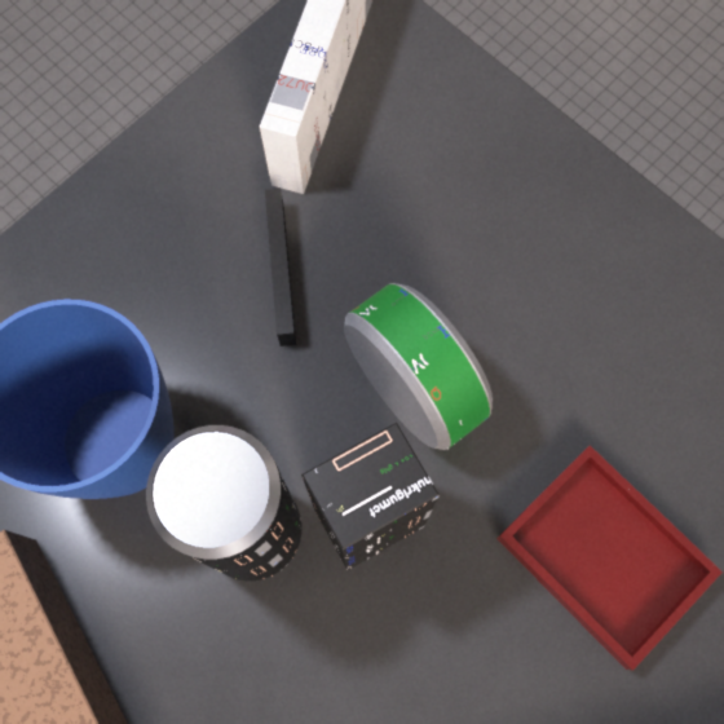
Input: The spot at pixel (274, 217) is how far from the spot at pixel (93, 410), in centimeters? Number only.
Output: 14.6
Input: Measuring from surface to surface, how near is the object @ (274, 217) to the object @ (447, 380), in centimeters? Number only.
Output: 3.1
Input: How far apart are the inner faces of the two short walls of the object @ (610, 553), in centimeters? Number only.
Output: 8.2
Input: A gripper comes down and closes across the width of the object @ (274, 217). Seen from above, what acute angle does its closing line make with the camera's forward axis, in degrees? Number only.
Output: 84
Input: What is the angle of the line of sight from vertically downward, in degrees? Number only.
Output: 17
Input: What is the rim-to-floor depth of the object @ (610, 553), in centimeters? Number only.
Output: 0.9
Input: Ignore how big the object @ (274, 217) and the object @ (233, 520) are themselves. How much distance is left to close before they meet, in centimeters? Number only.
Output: 7.7
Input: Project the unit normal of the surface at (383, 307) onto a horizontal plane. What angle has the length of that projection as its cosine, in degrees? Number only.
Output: 50
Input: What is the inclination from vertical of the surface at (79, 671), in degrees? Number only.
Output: 1
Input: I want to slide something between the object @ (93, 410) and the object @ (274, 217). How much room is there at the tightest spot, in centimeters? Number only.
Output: 6.8
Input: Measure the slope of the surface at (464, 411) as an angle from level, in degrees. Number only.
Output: 59
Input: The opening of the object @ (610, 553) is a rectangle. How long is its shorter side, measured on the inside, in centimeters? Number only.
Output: 6.0
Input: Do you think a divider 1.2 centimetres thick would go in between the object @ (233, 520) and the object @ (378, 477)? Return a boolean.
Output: False
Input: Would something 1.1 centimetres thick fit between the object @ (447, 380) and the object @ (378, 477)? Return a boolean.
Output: True
